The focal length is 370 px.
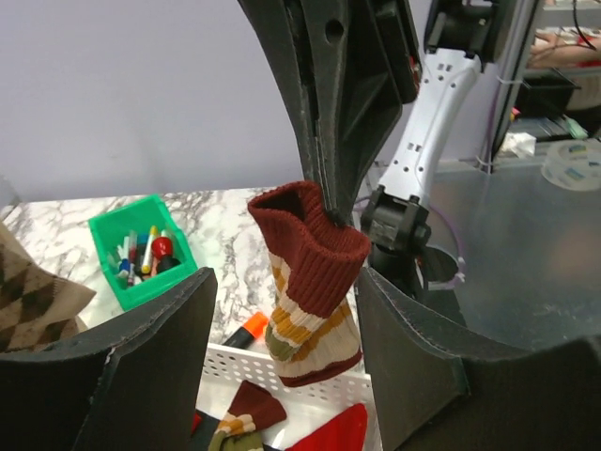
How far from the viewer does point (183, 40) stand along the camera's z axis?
63.6 cm

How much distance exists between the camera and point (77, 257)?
65.8 centimetres

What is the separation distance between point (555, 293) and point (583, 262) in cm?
9.2

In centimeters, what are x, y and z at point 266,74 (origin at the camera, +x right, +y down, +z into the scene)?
(-6.9, -28.7, 67.7)

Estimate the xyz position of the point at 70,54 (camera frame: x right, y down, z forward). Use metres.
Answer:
(-0.413, -0.311, 0.645)

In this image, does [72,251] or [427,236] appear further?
[72,251]

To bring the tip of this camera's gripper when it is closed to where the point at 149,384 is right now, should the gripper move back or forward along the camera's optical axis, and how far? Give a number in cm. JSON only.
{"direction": "back", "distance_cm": 6.5}

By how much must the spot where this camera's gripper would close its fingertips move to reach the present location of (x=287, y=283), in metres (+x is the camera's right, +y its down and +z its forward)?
(-0.001, 0.008, 0.035)

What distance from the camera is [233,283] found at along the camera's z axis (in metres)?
0.59

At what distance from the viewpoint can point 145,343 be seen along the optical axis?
0.265 feet

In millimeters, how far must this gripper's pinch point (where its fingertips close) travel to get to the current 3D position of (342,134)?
70

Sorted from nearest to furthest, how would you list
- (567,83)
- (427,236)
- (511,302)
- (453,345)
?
(453,345), (427,236), (511,302), (567,83)

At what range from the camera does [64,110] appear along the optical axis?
710 millimetres

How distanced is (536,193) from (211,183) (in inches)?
26.37

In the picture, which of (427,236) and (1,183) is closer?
(427,236)

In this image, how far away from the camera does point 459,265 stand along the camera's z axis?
0.58 meters

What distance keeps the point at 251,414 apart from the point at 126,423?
0.37 m

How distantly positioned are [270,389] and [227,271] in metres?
0.23

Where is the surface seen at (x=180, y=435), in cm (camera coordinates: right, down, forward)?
(-3.5, 5.9, 10.5)

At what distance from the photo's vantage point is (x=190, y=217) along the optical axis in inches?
28.45

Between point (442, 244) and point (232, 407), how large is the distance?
41.4cm

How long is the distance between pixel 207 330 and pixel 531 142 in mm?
891

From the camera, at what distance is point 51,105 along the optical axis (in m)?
0.70

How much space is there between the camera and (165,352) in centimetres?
9.3

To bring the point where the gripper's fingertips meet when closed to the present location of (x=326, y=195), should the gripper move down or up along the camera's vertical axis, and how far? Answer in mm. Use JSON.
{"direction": "up", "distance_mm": 34}

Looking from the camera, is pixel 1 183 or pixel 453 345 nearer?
pixel 453 345

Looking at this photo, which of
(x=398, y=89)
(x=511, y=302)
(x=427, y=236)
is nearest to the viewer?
(x=398, y=89)
